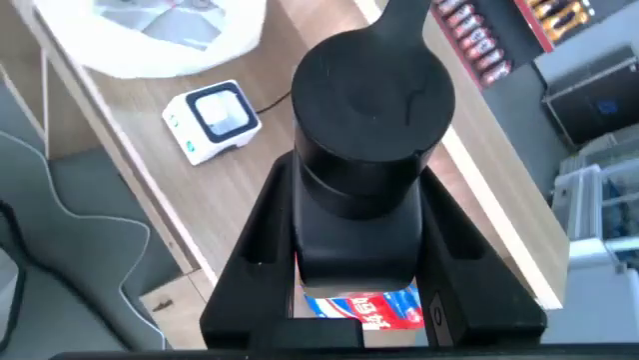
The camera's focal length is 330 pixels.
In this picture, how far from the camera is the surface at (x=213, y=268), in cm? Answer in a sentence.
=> The camera sees the surface at (x=213, y=268) at a depth of 42.9 cm.
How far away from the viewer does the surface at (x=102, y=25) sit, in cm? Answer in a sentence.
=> The surface at (x=102, y=25) lies at roughly 41.1 cm from the camera.
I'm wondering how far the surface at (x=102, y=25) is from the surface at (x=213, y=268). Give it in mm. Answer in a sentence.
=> The estimated distance from the surface at (x=102, y=25) to the surface at (x=213, y=268) is 343 mm.
